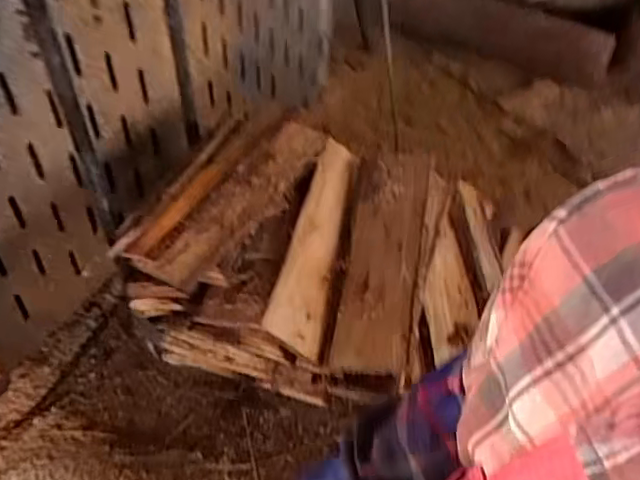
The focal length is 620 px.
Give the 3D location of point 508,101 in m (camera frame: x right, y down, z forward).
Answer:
(0.780, -0.573, 2.591)

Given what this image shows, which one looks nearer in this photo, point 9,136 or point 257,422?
point 9,136

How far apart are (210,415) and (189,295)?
444 millimetres

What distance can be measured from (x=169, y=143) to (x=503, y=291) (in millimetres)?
1535

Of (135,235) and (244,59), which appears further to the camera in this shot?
(244,59)

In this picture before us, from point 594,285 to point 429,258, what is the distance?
114.4cm

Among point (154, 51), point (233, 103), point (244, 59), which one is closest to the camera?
point (154, 51)

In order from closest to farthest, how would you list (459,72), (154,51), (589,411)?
(589,411)
(154,51)
(459,72)

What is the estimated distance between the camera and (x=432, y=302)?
135.6 centimetres

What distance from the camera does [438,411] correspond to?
19.44 inches

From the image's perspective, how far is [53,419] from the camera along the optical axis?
1545mm

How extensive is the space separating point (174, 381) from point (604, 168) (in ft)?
5.854

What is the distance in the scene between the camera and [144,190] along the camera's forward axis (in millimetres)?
1693

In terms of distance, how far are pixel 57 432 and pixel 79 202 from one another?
57.6 cm

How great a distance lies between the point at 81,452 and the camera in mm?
1486

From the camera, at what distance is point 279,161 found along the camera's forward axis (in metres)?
1.362

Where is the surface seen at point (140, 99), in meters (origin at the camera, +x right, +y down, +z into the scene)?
(-0.451, -0.352, 1.564)

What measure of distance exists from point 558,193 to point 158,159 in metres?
1.331

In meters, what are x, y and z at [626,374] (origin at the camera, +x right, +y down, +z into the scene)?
(0.112, 0.049, 0.227)

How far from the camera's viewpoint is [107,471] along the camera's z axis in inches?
57.59

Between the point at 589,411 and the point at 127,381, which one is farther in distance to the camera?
the point at 127,381

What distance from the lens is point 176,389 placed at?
1.635 metres

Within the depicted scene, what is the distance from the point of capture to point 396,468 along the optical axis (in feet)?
1.836
